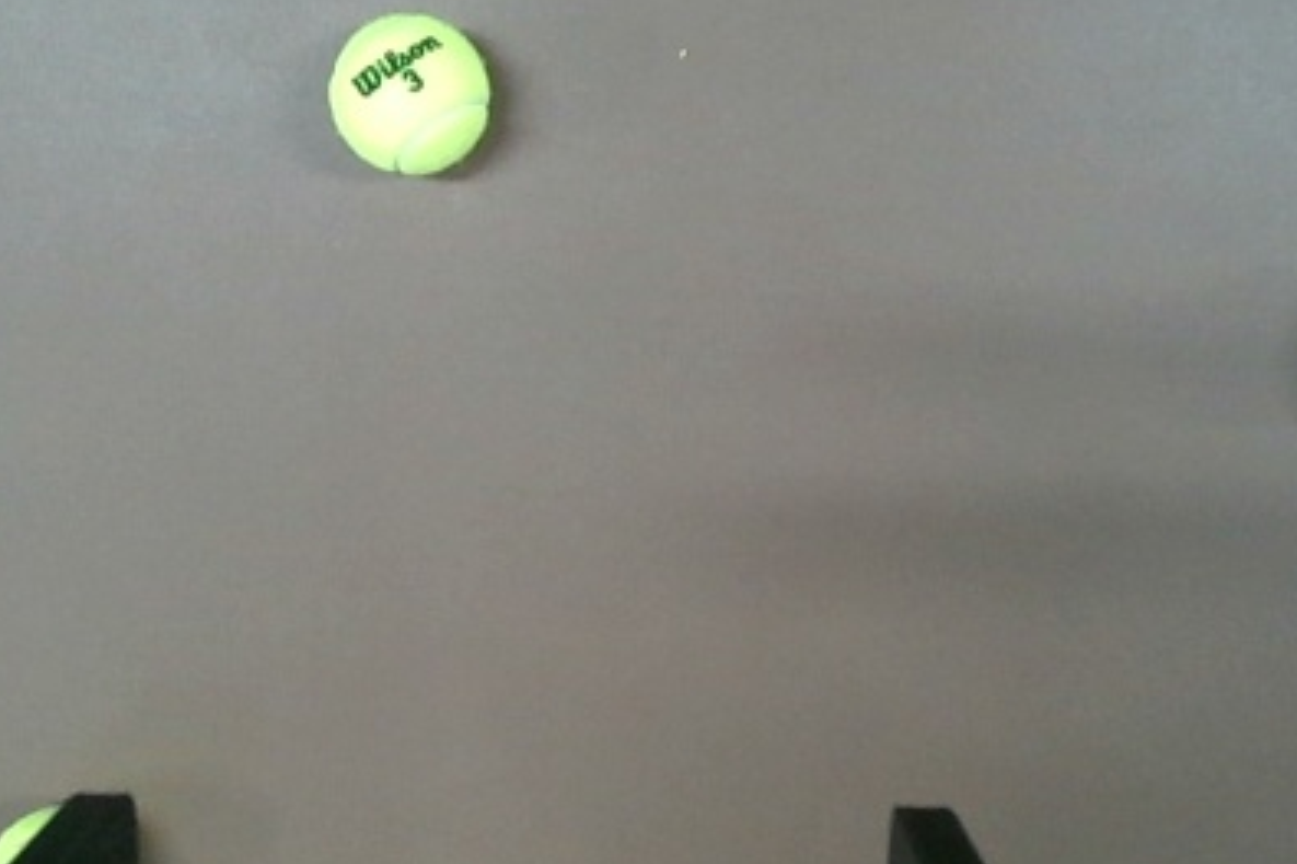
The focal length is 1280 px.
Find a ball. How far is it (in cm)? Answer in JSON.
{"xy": [412, 83], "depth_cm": 52.7}
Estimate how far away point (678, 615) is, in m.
0.625
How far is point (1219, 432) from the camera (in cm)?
60.6
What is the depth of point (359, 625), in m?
0.629
